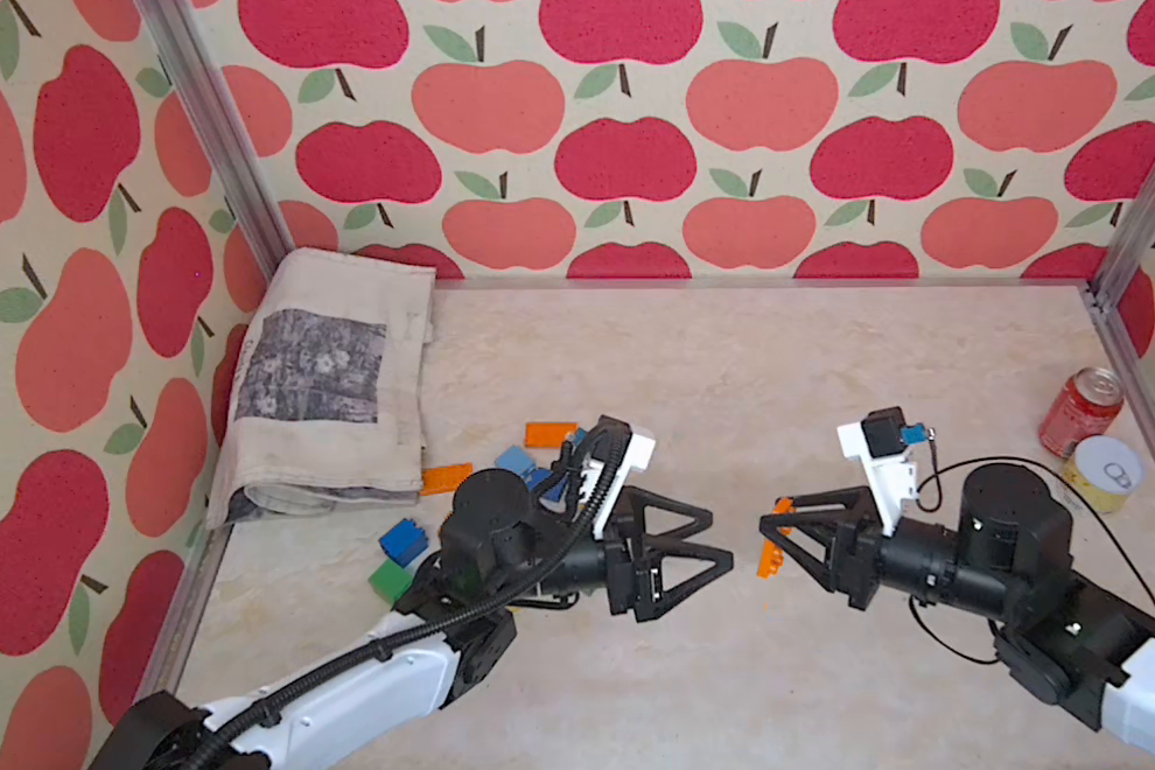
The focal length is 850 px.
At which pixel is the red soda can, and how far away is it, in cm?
(1087, 405), 97.1 cm
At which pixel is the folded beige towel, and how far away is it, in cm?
(324, 411), 102.1 cm
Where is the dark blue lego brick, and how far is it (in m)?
(401, 544), 0.952 m
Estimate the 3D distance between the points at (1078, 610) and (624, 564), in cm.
32.2
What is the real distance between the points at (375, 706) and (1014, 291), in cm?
104.0
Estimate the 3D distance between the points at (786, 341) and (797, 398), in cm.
10.1
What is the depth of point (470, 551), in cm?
60.9
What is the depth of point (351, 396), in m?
1.06
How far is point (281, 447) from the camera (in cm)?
99.0
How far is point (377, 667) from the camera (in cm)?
55.5
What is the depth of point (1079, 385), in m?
0.98
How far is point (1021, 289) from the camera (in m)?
1.26
